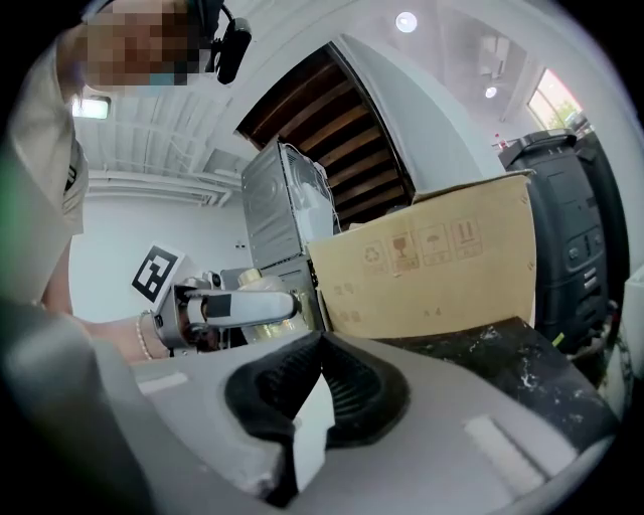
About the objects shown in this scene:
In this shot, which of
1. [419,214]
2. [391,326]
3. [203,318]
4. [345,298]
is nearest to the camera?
[203,318]

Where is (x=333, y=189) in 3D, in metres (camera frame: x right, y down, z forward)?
(0.151, -0.919, 1.973)

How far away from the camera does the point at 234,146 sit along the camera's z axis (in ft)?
4.566

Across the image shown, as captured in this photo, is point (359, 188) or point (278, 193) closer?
point (278, 193)

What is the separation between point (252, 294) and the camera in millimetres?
123

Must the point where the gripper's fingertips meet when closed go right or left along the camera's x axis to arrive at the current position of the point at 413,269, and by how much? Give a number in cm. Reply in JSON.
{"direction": "right", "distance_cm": 18.3}

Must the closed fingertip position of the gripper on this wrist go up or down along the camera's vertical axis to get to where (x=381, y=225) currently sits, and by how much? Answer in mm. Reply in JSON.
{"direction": "up", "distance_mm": 115}

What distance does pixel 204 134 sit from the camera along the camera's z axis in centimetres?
103.3

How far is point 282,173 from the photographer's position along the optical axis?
834mm

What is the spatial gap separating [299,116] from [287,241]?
144.7 centimetres

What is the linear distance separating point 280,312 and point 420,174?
172.4cm

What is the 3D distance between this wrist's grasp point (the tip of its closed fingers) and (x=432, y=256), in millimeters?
258

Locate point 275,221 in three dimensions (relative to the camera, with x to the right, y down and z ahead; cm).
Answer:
(-28.4, -21.2, 88.0)

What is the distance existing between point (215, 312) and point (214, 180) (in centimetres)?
250.8

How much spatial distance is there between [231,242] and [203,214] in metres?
0.655

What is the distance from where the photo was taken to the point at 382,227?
0.286 m

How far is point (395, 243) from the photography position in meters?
0.278

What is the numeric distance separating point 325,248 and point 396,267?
172 mm

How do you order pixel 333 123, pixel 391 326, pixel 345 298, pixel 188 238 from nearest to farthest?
pixel 391 326, pixel 345 298, pixel 333 123, pixel 188 238

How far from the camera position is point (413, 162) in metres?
1.298

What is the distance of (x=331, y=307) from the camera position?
403mm

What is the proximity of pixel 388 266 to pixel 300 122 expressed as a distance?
1.738 meters

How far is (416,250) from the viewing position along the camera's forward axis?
0.856 feet

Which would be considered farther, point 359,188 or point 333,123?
point 359,188

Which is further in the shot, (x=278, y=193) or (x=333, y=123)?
(x=333, y=123)

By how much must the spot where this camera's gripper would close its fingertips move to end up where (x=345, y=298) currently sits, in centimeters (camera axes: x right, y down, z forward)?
(6.5, 5.0, 26.4)

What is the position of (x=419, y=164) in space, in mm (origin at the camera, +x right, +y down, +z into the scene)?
(857, -823, 1099)
